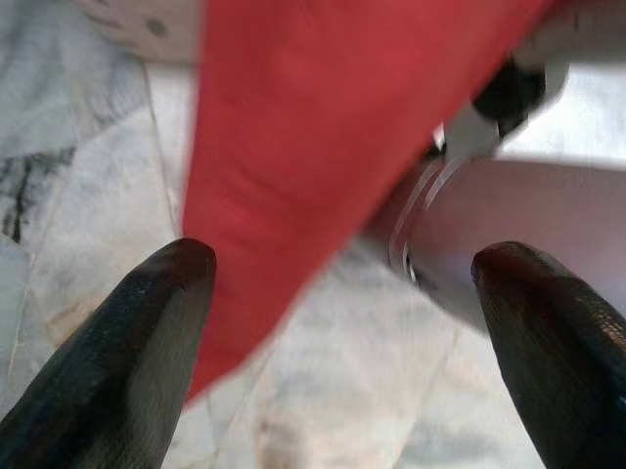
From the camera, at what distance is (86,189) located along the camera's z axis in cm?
70.4

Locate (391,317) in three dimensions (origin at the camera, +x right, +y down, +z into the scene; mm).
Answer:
(142, 154, 730)

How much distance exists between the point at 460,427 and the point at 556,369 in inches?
31.27

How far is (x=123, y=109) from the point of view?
28.10 inches

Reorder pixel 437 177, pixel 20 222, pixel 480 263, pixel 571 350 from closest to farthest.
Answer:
pixel 571 350 → pixel 480 263 → pixel 437 177 → pixel 20 222

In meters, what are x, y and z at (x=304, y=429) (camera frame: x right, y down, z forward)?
(-0.018, 0.353, 0.712)

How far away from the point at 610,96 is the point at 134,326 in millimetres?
986

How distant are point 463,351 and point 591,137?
491 mm

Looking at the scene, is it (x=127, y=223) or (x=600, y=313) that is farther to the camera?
(x=127, y=223)

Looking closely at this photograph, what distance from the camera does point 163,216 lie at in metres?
0.711

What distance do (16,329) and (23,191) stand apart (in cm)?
24.4

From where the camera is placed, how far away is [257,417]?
704 millimetres

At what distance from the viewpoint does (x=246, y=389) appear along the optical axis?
703 millimetres

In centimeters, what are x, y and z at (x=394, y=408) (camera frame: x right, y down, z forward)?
(14.8, 32.4, 73.0)

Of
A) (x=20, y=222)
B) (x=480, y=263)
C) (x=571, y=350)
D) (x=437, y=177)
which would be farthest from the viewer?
(x=20, y=222)

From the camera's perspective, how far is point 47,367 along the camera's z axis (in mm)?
57

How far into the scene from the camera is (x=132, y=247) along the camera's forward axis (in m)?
0.706

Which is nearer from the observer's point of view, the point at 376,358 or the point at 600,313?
the point at 600,313

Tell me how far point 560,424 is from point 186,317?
2.72 inches

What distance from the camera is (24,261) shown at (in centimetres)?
69.2

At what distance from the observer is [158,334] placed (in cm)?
6.4

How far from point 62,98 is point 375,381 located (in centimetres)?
76.5

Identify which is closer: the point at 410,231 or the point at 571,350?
the point at 571,350
